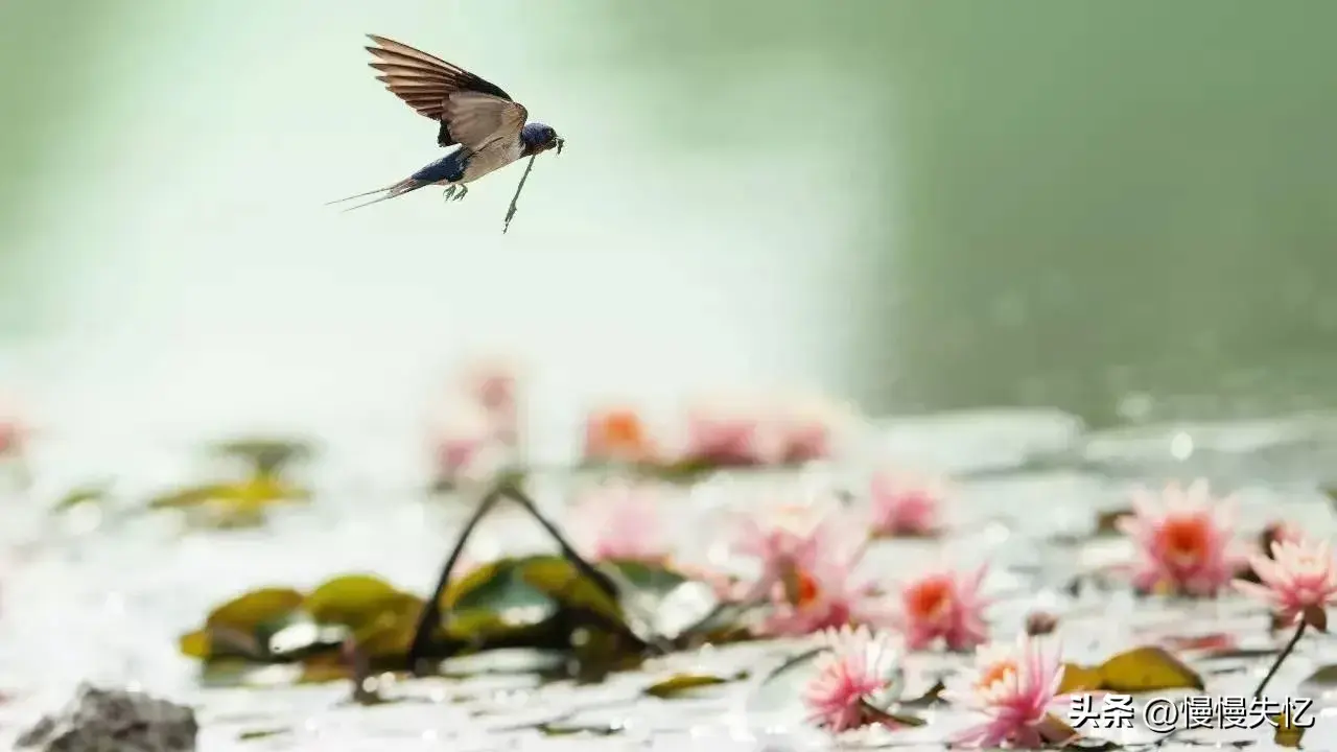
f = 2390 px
- How far apart, point to point, are the pink water lily seen at (1011, 695) and the bent leaf stem seen at (444, 581) (centimeters)?
- about 61 cm
- From this vantage point, how far off is the pink water lily seen at (1011, 695) (centimeters)?
- about 181 cm
- Need depth of the curled lotus leaf seen at (1132, 674) from the camera. In centimeters, please.
- about 197 cm
